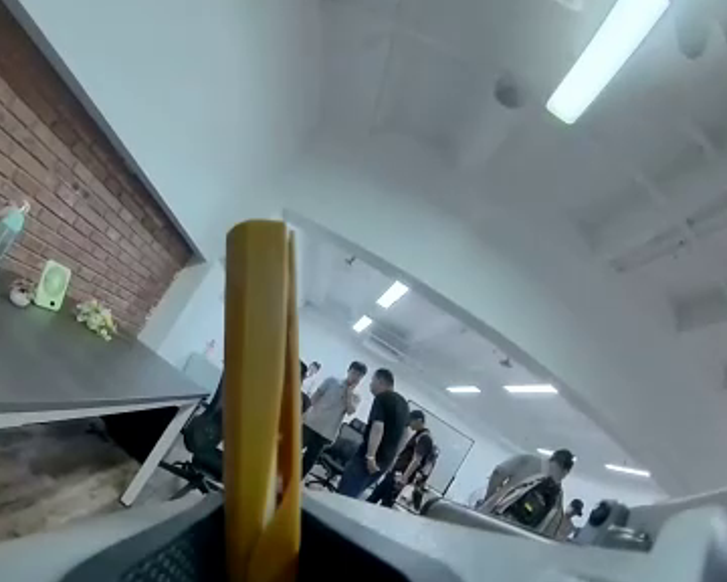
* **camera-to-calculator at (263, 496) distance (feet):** 0.2
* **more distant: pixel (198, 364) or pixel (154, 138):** pixel (198, 364)
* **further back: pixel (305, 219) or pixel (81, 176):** pixel (305, 219)
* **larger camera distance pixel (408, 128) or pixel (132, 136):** pixel (408, 128)
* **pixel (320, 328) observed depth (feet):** 17.7
